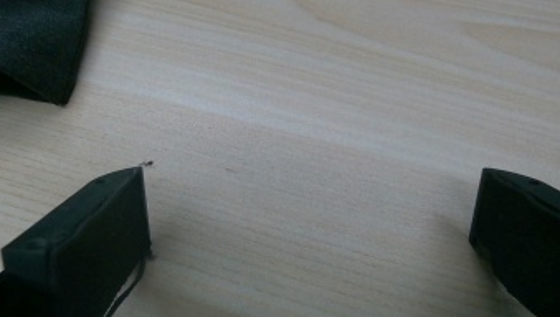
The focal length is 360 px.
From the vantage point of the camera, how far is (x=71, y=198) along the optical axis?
0.067 metres

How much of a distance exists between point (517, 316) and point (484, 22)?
0.359 ft

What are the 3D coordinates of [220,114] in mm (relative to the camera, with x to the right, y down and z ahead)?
(-20, -15, 121)

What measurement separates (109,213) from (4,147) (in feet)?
0.248

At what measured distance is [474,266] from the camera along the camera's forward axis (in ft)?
0.321

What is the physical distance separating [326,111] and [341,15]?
0.156 ft

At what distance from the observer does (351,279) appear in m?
0.096

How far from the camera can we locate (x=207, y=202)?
0.106 meters

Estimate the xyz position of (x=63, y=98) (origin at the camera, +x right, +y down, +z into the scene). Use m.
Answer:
(-0.075, -0.021, 0.122)

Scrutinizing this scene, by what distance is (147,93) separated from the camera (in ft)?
0.409

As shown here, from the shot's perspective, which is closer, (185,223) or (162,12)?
(185,223)

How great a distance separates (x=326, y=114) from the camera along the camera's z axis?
121mm

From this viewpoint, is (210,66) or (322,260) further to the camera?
(210,66)

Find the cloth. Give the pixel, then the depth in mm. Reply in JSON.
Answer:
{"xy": [17, 28], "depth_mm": 121}

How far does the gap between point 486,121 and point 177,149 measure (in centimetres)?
10.2

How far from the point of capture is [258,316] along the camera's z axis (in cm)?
9.2

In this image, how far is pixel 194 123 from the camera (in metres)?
0.119

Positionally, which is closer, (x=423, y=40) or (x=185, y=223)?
(x=185, y=223)
